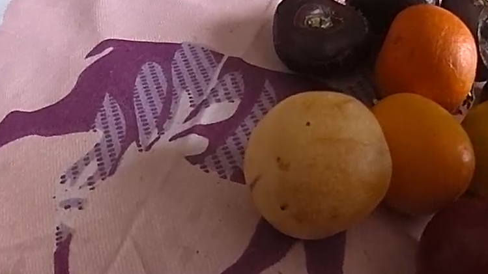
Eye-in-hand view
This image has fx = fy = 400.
- far object the pale yellow fruit at 318,168 vs the orange at 427,56: orange
- true width of the pale yellow fruit at 318,168 (m): 0.040
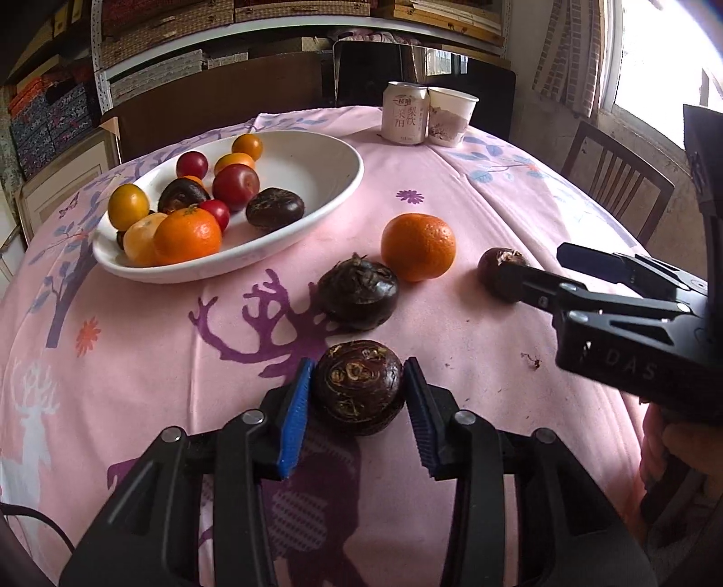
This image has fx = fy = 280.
- far object the white plate at 320,168 vs the orange at 418,243: white plate
- true width of the orange at 418,243 (m): 0.044
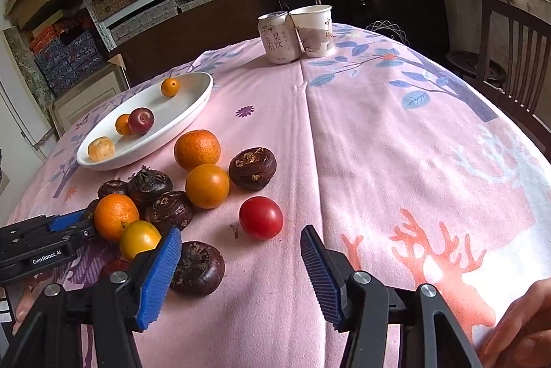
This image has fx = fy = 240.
- far object the small red tomato at 260,219 vs the can at 276,28: can
- true width of the small red tomato at 260,219 (m): 0.029
